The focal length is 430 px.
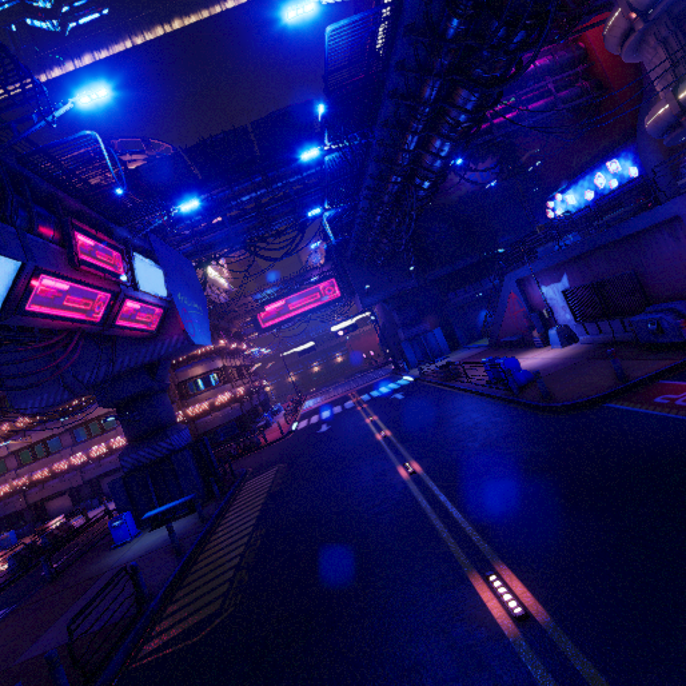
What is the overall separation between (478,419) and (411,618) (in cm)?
1052

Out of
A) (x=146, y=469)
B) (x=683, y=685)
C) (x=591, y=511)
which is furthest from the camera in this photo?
(x=146, y=469)

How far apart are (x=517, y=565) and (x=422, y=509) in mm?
3693

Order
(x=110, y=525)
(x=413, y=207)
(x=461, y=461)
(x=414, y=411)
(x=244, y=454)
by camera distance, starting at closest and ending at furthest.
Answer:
(x=461, y=461) → (x=110, y=525) → (x=414, y=411) → (x=413, y=207) → (x=244, y=454)

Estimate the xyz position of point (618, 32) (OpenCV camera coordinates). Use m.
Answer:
(12.40, -14.07, 19.39)

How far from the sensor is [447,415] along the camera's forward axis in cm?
1932

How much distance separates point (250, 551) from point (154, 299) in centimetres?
1136

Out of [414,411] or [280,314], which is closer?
[414,411]

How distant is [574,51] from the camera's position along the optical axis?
3070 centimetres

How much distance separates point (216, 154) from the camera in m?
24.6

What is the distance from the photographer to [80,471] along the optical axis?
3527 centimetres

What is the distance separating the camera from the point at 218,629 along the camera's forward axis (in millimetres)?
9280

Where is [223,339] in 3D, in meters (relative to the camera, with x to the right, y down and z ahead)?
(-11.31, -0.39, 39.58)

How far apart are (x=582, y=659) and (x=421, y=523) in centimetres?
508

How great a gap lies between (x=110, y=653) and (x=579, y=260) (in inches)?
871

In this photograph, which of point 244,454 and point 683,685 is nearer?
point 683,685

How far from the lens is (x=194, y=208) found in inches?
1152

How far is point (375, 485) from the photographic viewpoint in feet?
46.7

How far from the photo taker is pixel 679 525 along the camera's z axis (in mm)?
7023

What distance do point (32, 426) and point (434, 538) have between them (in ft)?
127

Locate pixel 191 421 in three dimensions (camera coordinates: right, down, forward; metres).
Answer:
(-12.84, 6.50, 35.65)

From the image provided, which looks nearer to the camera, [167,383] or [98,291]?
[98,291]

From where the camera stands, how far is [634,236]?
1670 centimetres
